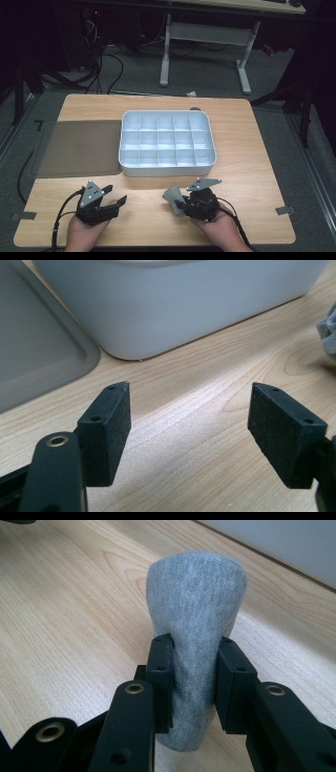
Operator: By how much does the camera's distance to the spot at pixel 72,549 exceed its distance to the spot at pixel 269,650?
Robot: 6.6cm
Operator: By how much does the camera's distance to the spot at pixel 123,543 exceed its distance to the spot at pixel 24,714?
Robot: 4.5cm
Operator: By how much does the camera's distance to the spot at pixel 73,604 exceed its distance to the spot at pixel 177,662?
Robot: 9.2cm
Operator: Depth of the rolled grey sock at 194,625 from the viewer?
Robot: 8.0cm
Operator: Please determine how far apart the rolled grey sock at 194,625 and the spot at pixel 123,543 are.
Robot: 14.8cm
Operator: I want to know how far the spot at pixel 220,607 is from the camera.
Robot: 7.9cm
